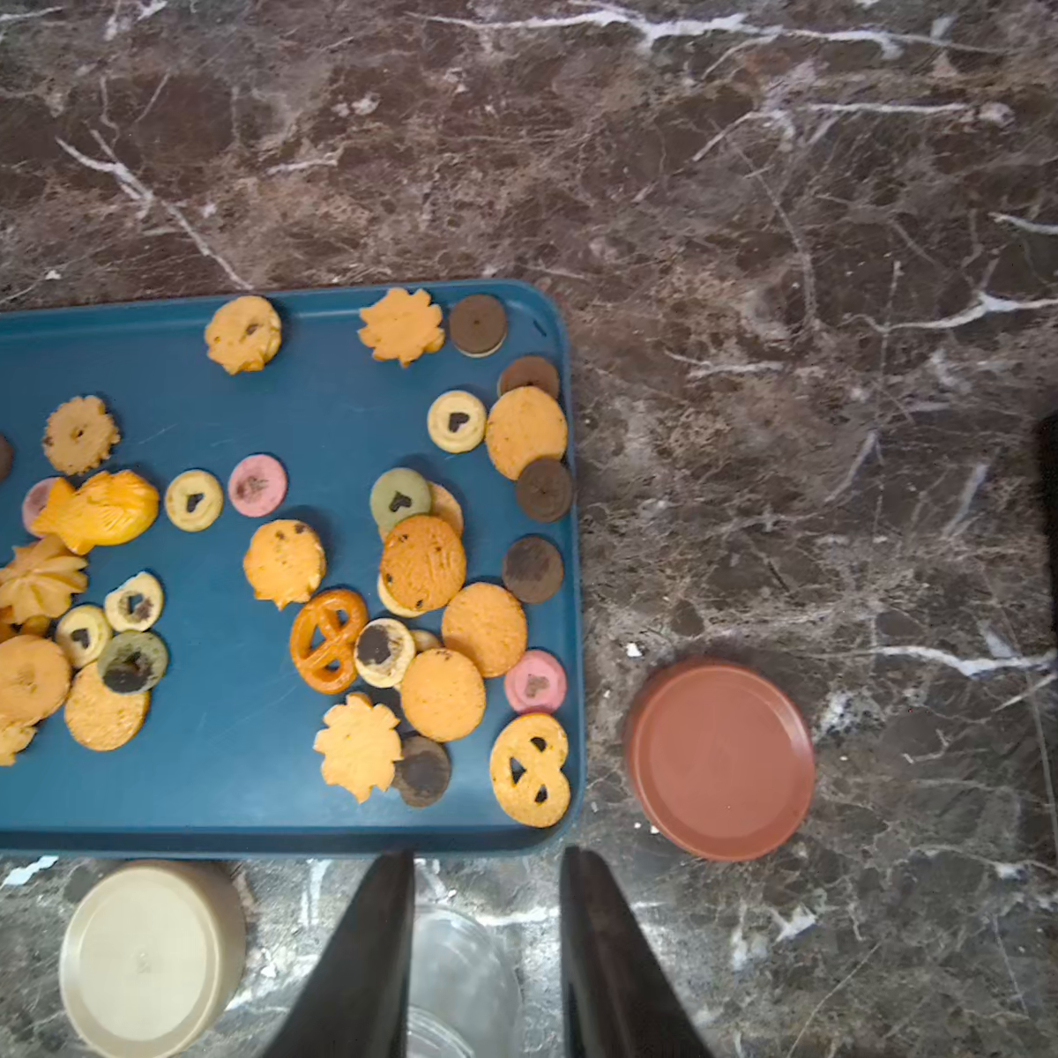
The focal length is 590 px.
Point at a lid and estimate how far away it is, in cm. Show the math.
Location: (717, 733)
Endpoints: (627, 759), (813, 759)
Size in pixels = 813 - 627 = 186 px
Real size ≈ 8.1 cm
Depth = focal length * real size / size in pixels = 590 * 8.1 / 186 = 25.7 cm
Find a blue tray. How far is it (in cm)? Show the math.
Location: (212, 787)
Endpoints: (196, 298), (219, 856)
Size in pixels = sqrt((219 - 196)^2 + (856 - 298)^2) = 558 px
Real size ≈ 27.8 cm
Depth = focal length * real size / size in pixels = 590 * 27.8 / 558 = 29.4 cm
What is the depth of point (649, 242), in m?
0.33
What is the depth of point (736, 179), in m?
0.33
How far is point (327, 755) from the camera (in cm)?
28.2
